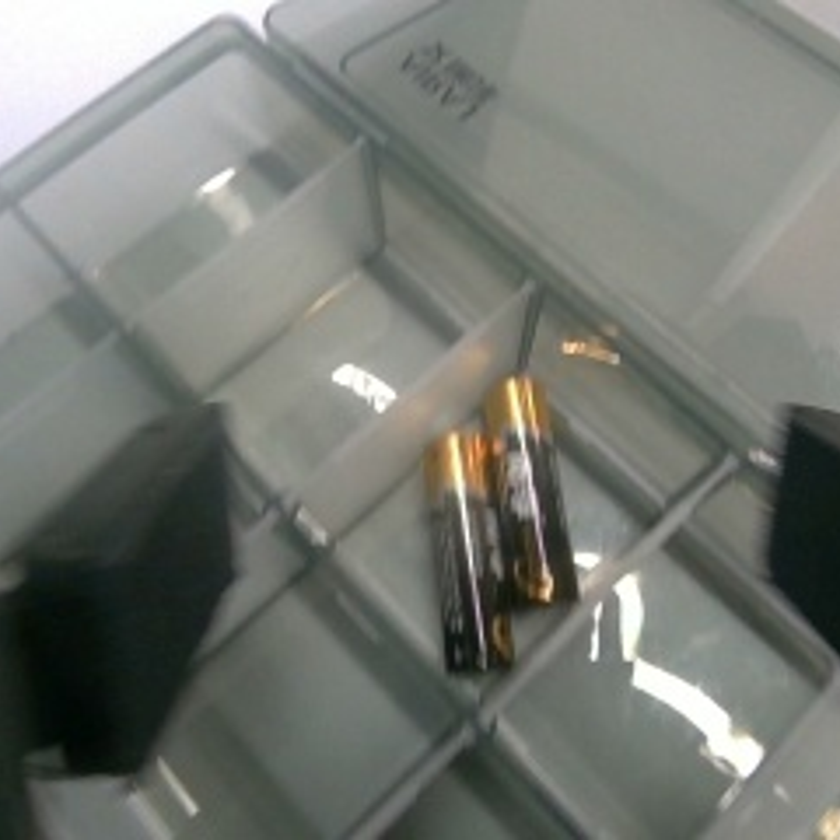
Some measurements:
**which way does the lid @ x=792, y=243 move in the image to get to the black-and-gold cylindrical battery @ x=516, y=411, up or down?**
down

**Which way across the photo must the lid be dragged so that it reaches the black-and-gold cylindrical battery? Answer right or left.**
left

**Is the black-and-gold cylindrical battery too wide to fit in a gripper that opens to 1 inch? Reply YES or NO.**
NO

